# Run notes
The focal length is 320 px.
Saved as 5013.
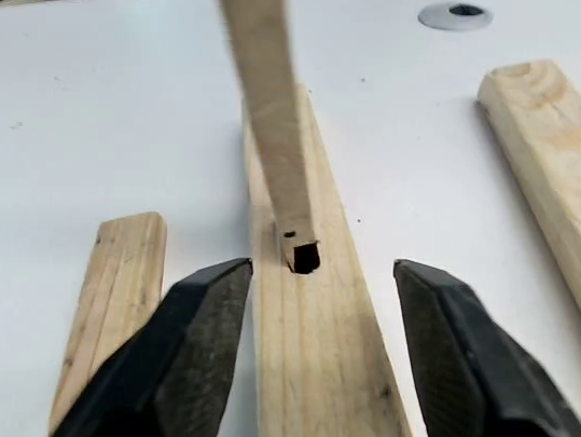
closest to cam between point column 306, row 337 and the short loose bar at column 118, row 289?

point column 306, row 337

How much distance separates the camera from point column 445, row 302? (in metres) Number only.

0.06

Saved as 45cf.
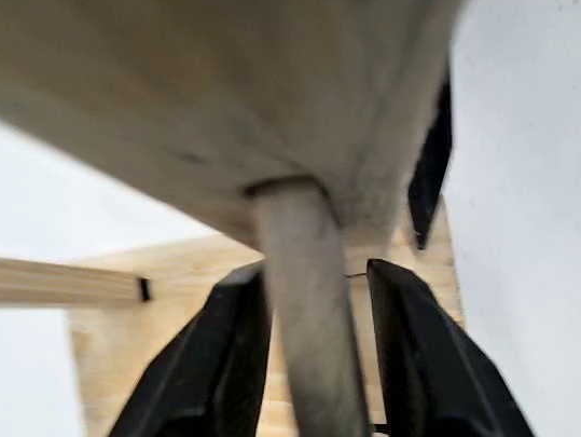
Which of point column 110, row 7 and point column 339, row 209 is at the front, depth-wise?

point column 110, row 7

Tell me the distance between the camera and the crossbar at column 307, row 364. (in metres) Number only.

0.06

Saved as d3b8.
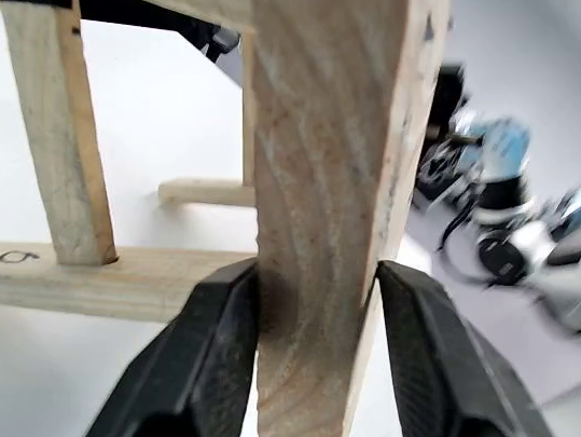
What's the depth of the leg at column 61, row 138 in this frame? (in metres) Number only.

0.12

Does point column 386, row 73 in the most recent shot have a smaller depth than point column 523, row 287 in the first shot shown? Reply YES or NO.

YES.

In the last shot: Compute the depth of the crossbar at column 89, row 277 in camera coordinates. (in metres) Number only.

0.14

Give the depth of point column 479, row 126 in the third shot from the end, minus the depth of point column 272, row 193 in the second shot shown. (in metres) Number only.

0.11

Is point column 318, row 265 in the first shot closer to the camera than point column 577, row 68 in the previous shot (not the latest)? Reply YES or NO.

YES.

